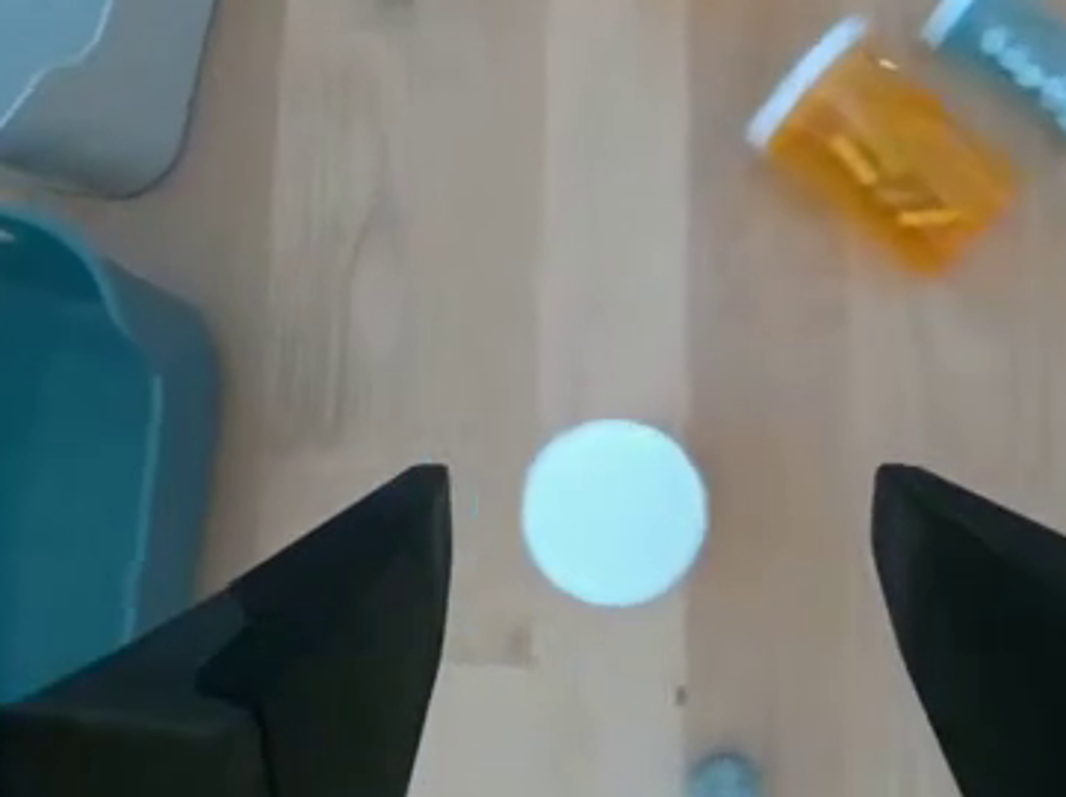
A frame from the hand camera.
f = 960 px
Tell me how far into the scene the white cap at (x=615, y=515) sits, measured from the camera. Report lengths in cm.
22.9 cm
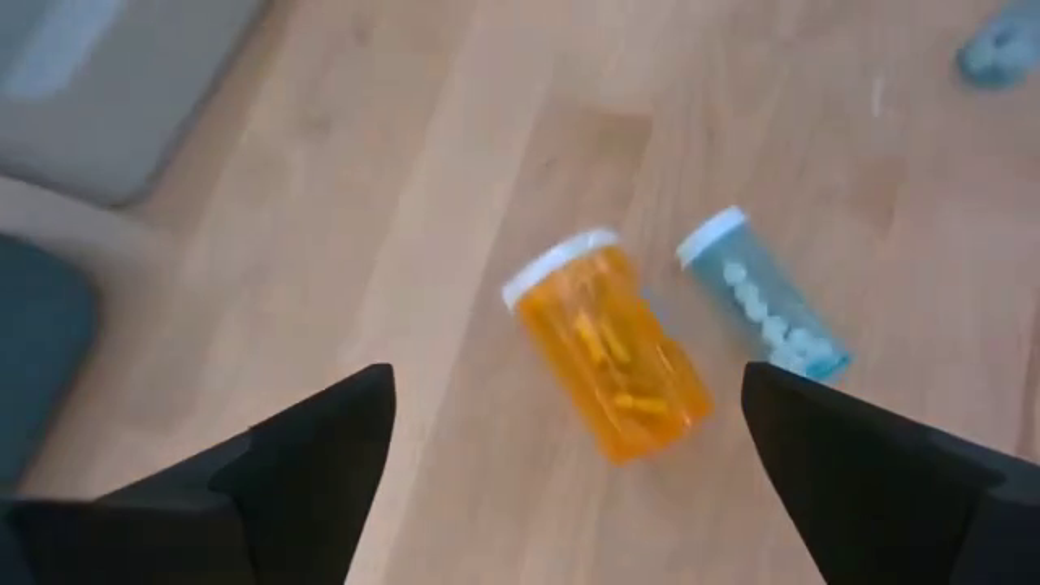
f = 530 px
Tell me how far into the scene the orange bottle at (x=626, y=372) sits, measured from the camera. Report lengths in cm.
15.6 cm
